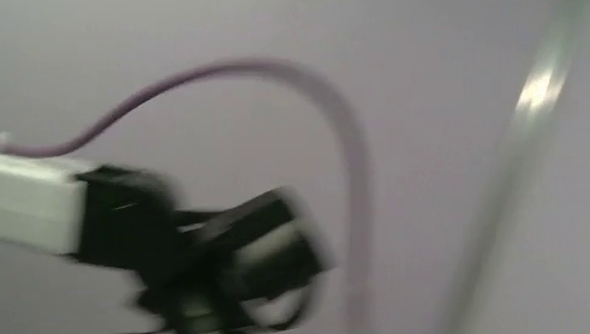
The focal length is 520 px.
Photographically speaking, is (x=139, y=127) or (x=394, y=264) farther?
(x=394, y=264)

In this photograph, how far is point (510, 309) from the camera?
77.0 centimetres

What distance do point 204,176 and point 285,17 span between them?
23.3cm

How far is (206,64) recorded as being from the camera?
2.213 ft

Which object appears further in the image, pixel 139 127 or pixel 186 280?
pixel 139 127

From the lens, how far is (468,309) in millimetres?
845

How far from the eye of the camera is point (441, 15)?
76.0cm

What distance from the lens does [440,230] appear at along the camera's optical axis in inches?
32.40

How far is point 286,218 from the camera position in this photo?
0.344 m

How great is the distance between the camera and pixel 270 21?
0.689 meters

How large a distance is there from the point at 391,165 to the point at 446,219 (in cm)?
13.8

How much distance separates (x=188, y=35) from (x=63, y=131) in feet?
0.644

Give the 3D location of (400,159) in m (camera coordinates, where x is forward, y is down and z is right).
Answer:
(0.780, -0.010, 0.157)

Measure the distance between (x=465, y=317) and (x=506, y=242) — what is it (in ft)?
0.480

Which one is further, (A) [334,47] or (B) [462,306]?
(B) [462,306]

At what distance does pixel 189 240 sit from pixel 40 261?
42.9 cm

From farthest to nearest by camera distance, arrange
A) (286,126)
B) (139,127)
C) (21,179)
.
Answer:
1. (286,126)
2. (139,127)
3. (21,179)

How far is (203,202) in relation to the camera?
0.703 m

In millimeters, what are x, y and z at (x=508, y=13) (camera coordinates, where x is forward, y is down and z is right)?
(791, -224, 315)

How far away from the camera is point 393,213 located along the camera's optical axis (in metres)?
0.794

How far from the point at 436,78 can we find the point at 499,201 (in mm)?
227

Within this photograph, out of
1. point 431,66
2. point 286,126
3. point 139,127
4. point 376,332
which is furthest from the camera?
point 376,332

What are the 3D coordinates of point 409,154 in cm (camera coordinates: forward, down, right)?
(78.2, -1.7, 17.0)
